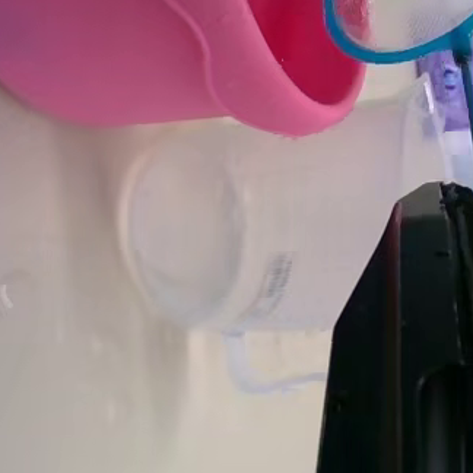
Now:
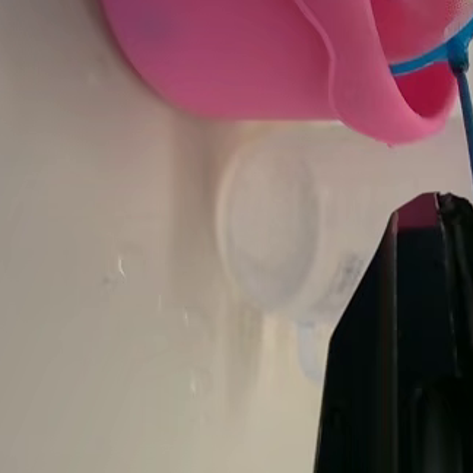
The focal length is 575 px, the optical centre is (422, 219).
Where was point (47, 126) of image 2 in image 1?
out of view
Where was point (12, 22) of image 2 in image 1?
out of view
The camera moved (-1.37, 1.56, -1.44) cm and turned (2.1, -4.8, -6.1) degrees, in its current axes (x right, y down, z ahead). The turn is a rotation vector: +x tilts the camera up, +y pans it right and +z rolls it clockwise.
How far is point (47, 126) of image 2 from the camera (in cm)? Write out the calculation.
Match in image 1: out of view, so can't triangulate
Depth by eye ≈ 15.6 cm
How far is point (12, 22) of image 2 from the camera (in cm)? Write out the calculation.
Match in image 1: out of view, so can't triangulate
Depth by eye ≈ 14.7 cm
